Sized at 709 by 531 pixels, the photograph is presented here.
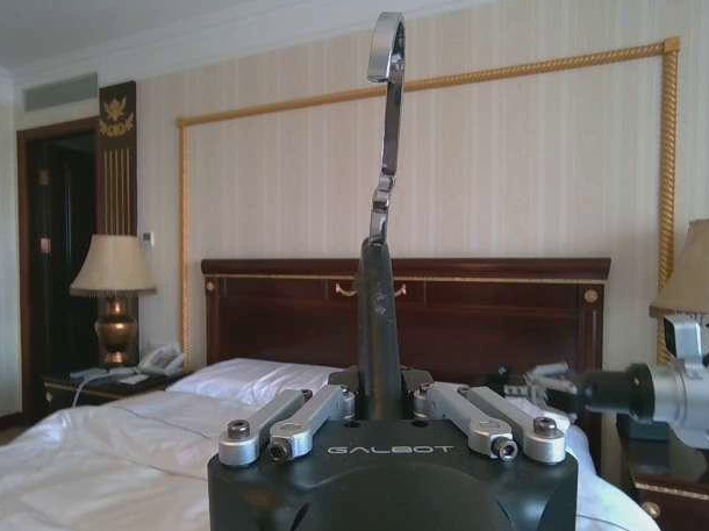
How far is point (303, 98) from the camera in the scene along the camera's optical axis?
2.333 m

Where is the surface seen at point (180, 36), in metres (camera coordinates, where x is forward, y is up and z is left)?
(2.647, 1.322, 1.003)

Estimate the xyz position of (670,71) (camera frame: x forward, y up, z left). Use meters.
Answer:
(1.708, 0.721, -1.171)

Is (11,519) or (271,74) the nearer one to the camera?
(11,519)

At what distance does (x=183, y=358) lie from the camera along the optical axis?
8.151ft

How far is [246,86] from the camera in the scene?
8.114ft

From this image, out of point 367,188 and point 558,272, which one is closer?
point 558,272

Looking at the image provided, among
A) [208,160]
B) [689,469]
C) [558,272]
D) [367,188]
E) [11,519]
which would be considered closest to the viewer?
[11,519]

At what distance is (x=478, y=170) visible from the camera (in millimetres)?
1991

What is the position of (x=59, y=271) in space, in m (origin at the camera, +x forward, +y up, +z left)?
(3.405, -0.044, 2.215)

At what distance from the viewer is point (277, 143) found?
239.5 centimetres

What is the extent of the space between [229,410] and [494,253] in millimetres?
1239

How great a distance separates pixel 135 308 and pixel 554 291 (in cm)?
238.6

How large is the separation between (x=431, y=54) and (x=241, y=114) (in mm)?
1049

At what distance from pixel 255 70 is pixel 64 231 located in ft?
6.876

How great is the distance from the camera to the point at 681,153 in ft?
5.567

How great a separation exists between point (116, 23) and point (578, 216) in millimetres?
2646

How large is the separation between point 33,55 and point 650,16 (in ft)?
11.464

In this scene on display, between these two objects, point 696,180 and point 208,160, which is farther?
point 208,160

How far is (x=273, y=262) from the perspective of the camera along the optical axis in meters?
2.324

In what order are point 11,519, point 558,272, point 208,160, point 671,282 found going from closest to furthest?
point 11,519 → point 671,282 → point 558,272 → point 208,160

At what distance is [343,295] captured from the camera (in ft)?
7.166

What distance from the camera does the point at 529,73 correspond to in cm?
190.7
